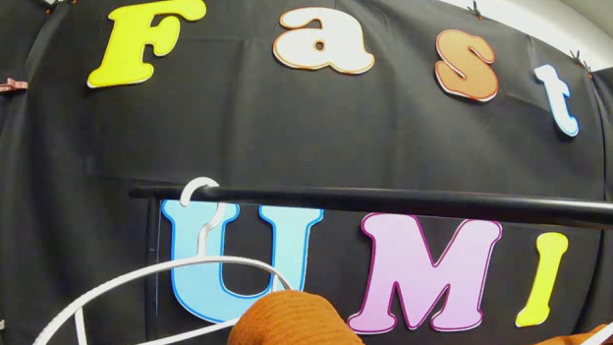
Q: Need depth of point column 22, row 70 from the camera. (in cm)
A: Approx. 63.8 centimeters.
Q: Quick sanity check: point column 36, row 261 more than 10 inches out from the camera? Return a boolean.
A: True
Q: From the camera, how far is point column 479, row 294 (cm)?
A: Approx. 58.4 centimeters.
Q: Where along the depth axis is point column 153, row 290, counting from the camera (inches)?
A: Approx. 14.0 inches.
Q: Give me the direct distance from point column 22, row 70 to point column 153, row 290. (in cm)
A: Approx. 93.1 centimeters.
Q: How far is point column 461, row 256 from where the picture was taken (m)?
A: Approx. 0.604 meters.
